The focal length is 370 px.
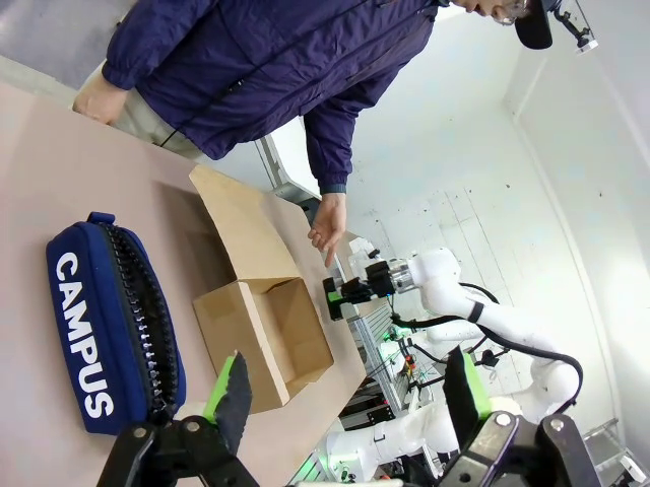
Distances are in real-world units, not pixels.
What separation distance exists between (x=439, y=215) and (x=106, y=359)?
3392 mm

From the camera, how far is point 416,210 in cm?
344.5

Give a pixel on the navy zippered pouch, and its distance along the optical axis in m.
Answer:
[102,334], 0.271 m

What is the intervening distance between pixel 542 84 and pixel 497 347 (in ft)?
6.705

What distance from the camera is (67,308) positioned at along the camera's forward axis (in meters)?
0.283

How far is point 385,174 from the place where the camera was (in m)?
3.521

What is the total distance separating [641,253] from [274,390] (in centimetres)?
270.6

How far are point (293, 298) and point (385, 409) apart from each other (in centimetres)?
158.3

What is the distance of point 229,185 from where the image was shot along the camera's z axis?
0.629m

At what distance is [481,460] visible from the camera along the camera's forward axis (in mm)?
80

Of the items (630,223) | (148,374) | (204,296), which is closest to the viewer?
(148,374)

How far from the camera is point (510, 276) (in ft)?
10.456

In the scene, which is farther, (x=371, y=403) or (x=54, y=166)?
(x=371, y=403)

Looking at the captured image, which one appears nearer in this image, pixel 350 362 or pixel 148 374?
pixel 148 374

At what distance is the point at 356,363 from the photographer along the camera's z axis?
107.8 cm

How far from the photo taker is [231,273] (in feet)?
2.125

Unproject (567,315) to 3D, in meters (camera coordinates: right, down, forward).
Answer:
(2.354, 0.643, 3.009)

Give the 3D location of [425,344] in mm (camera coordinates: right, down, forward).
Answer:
(592, 568, 2087)
